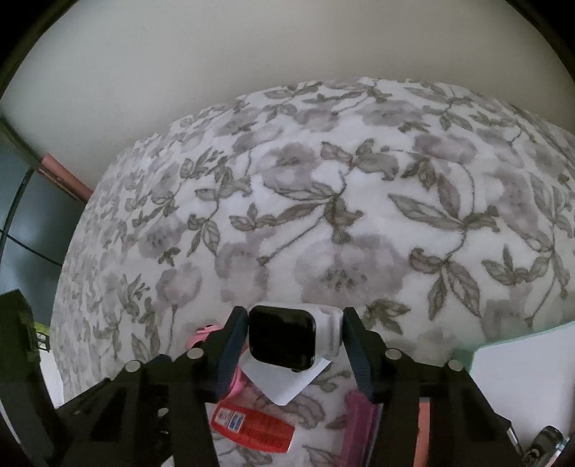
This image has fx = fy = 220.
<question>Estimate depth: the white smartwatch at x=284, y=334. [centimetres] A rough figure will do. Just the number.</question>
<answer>10</answer>
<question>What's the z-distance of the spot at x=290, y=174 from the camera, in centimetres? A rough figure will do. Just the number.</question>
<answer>19</answer>
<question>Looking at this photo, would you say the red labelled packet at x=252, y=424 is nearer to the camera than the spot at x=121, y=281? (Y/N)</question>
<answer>Y.</answer>
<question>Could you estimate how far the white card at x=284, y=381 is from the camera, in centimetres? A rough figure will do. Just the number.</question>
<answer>11</answer>
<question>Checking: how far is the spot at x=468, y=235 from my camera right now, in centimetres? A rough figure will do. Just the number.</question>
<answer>12</answer>
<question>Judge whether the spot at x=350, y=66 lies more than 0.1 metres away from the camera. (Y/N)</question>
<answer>Y.</answer>
